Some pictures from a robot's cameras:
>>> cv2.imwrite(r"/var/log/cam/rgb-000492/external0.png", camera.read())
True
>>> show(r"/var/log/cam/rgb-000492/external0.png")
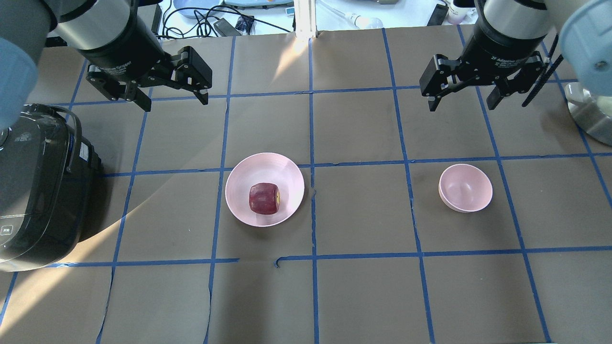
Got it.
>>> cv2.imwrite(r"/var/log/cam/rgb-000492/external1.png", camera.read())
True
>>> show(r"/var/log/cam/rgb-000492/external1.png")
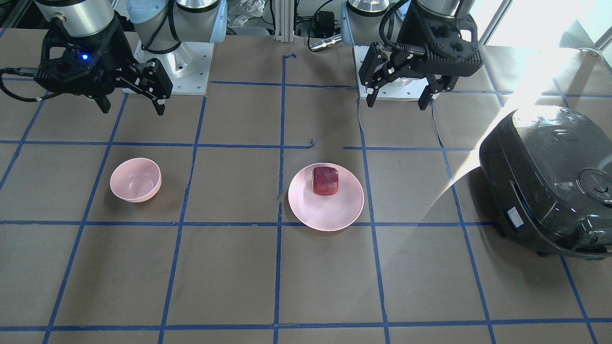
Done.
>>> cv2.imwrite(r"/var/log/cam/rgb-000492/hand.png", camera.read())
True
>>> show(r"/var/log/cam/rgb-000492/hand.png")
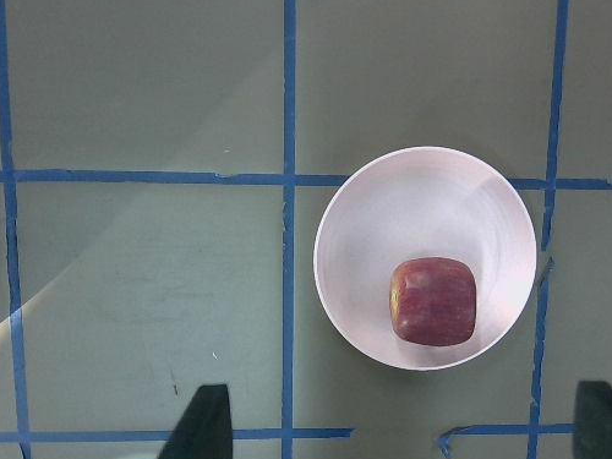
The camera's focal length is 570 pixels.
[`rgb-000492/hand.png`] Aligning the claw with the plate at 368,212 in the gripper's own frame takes 12 mm left and 8 mm up.
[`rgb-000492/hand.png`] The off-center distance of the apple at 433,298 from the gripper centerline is 39 mm right.
